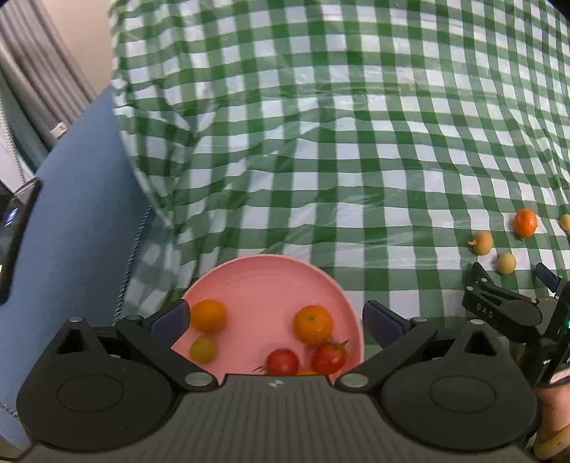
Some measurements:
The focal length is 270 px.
- How far back from the lens is the spot at 149,280 (centimetres)?
- Roughly 29.2 cm.
- how far is the pink round plate near 264,281 from the spot at 149,280 in real life
Measure in centimetres.
- Roughly 14.1 cm.
- Let me know how far beyond the pink round plate near 264,281 the spot at 191,123 sits along the viewing direction. Measure in centimetres.
- Roughly 11.8 cm.
- Measure the straight-line distance from the spot at 191,123 to the spot at 373,19. Measure in centimetres.
- Roughly 36.7 cm.
- Work out whether the spot at 476,256 or the spot at 425,47 is the more distant one.
- The spot at 425,47.
